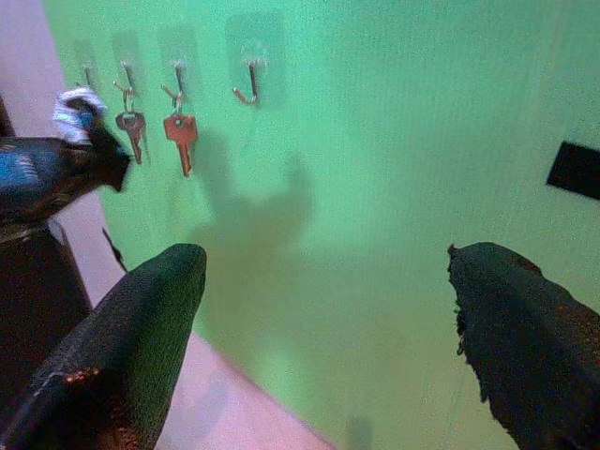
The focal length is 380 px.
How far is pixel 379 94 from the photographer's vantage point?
190 mm

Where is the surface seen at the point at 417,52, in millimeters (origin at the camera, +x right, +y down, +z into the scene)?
(53, -77, 170)

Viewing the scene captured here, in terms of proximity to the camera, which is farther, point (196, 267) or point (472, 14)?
point (472, 14)

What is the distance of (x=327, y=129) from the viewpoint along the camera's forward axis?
21.9 centimetres

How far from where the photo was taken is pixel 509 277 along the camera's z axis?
80 millimetres

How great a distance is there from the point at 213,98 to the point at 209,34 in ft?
0.14

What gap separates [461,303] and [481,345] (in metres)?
0.01

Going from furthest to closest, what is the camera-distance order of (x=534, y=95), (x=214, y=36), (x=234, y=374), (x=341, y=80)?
(x=234, y=374), (x=214, y=36), (x=341, y=80), (x=534, y=95)

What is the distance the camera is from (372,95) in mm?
193

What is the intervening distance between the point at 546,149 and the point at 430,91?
54 millimetres

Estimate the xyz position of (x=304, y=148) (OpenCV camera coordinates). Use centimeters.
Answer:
(0.2, -4.6, 23.7)

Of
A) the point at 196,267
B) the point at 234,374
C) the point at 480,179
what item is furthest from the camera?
the point at 234,374

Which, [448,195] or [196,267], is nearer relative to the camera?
[196,267]

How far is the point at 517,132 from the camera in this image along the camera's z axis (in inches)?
6.08

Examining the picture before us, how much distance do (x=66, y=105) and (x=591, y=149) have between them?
0.682 ft

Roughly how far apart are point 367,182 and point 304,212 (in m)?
0.06

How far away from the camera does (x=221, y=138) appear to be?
28.7cm

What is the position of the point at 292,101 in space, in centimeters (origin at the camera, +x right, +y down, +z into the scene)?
(-0.5, -7.4, 23.0)

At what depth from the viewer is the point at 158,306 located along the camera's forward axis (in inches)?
2.79

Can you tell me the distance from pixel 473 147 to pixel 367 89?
6.1 cm

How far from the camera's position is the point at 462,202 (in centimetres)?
18.1

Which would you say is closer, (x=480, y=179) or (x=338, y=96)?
(x=480, y=179)

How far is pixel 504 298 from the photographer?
0.255 feet
